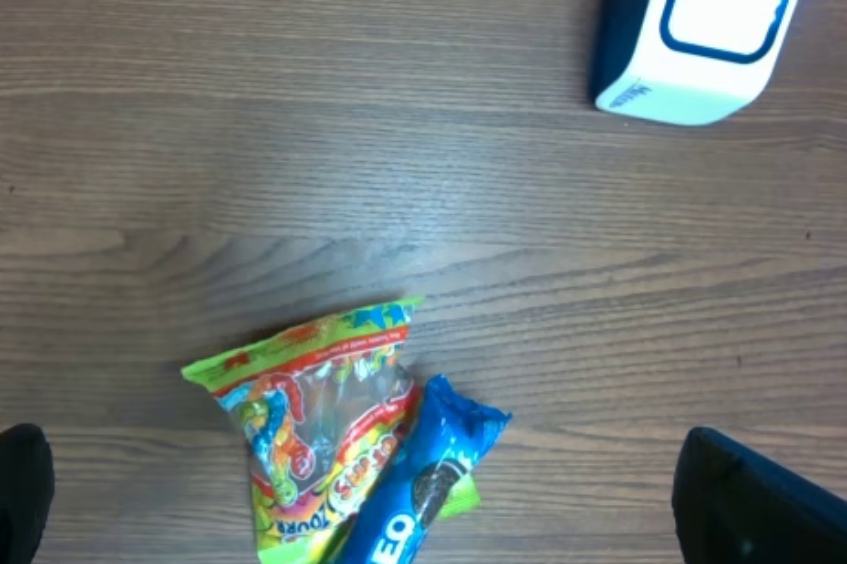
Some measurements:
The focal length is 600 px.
Input: Is the gummy bag at (313, 387) further left than the gripper is?
Output: Yes
Input: To center the gripper on the blue Oreo pack at (455, 433), go left or right?
Output: Right
Input: Distance of the white barcode scanner at (700, 4) from the gripper fingertips? Roughly is fine.
Output: 37 cm
Input: How far ahead along the tool axis is the gummy bag at (313, 387) from the TCP? Roughly is fine.
Output: 19 cm
